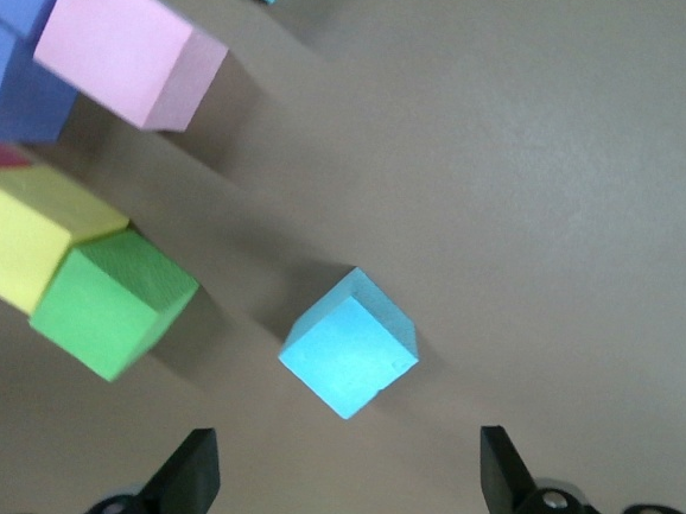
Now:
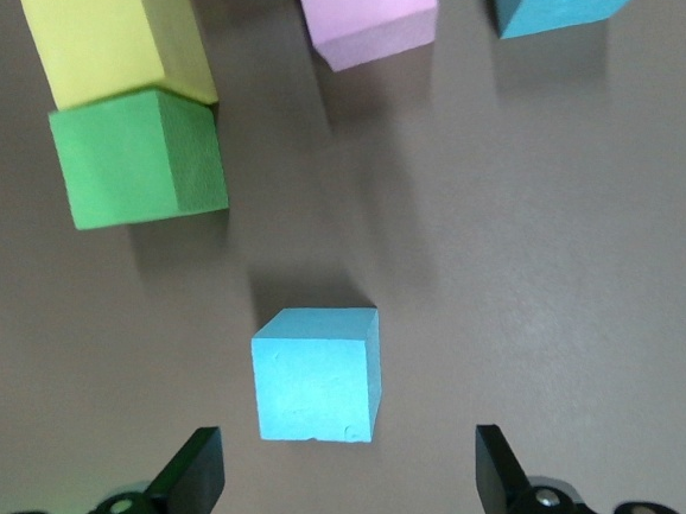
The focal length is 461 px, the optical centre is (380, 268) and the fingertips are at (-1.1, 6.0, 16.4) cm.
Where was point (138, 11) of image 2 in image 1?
[19, 206]
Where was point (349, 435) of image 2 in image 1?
[399, 367]
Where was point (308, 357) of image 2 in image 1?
[325, 338]
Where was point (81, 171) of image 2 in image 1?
[78, 341]
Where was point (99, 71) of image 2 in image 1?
[32, 267]
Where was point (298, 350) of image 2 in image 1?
[314, 339]
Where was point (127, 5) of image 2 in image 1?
[9, 208]
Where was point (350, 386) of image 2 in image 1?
[370, 334]
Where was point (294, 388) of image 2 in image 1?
[335, 367]
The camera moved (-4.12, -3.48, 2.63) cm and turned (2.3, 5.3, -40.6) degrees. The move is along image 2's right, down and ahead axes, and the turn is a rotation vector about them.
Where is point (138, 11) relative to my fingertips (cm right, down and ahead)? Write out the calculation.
In image 1: (19, 206)
Lens distortion: small
Without the rotation = (19, 206) rotated by (-2.3, -5.3, 40.6) degrees = (87, -27)
Parallax in x = 87 - 138 = -51 px
Pixels from centre = 87 - 380 = -293 px
Depth = (focal length · move right - pixels from centre · move ahead) / parallax = (461 · (-4.12) - (-293) · 2.63) / (-51) = (-1899.32 - (-770.59)) / (-51) = -1128.73 / (-51) = 22.1 cm
Right of the camera ≈ -11.7 cm
Down from the camera ≈ -12.5 cm
Offset = (right, down, depth) - fingertips = (-11.7, -12.5, 22.1) - (-1.1, 6.0, 16.4) = (-10.6, -18.5, 5.7) cm
Between the fingers? no
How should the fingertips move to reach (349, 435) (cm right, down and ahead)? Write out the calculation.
In image 1: (399, 367)
Lens distortion: small
Without the rotation = (399, 367) rotated by (-2.3, -5.3, 40.6) degrees = (283, 359)
Parallax in y = 359 - 435 = -76 px
Pixels from centre = 359 - 268 = 91 px
Depth = (focal length · move down - pixels from centre · move ahead) / parallax = (461 · (-3.48) - 91 · 2.63) / (-76) = (-1604.28 - 239.33) / (-76) = -1843.61 / (-76) = 24.3 cm
Right of the camera = (x - centre x) · depth / focal length = (349 - 380) · 24.3 / 461 = -1.6 cm
Down from the camera = (y - centre y) · depth / focal length = (435 - 268) · 24.3 / 461 = 8.8 cm
Offset = (right, down, depth) - fingertips = (-1.6, 8.8, 24.3) - (-1.1, 6.0, 16.4) = (-0.5, 2.8, 7.9) cm
Between the fingers? no
